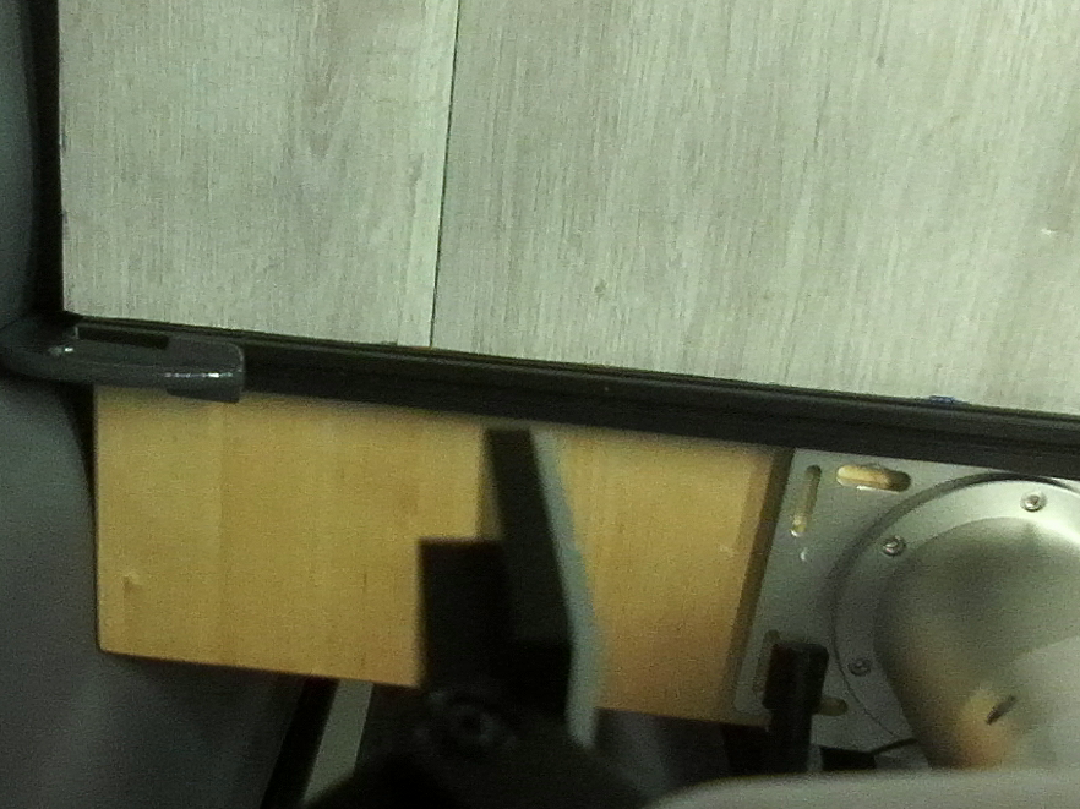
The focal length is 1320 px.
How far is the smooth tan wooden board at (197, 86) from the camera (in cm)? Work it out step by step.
Physical size ~ 15.4 cm
Opposite edges: (60, 86), (448, 86)
Size in pixels = 448 - 60 = 388 px
Distance from the camera = focal length * physical size / size in pixels = 1320 * 15.4 / 388 = 52.4 cm
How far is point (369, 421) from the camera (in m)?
0.558
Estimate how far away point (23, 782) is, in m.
0.534
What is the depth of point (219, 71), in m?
0.516
